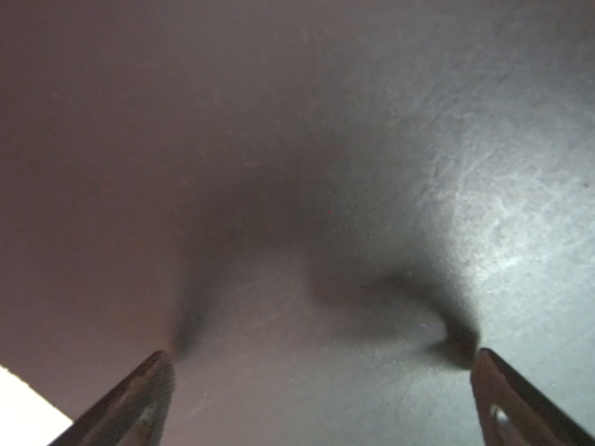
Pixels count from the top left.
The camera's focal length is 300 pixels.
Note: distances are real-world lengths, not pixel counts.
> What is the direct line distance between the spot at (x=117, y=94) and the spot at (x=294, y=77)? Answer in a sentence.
Going straight from the spot at (x=117, y=94) to the spot at (x=294, y=77) covers 4.4 centimeters.
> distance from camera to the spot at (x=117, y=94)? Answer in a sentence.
Relative to the camera, the spot at (x=117, y=94) sits at a depth of 7.5 centimeters.
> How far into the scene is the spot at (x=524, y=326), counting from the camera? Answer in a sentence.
Seen from the camera, the spot at (x=524, y=326) lies at a depth of 9.2 centimeters.
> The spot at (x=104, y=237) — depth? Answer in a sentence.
The distance between the lens and the spot at (x=104, y=237) is 9.1 centimeters.
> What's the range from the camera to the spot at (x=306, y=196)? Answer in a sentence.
The spot at (x=306, y=196) lies at roughly 8.1 centimeters from the camera.
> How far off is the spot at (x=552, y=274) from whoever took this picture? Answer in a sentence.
The scene depth at the spot at (x=552, y=274) is 8.4 centimeters.
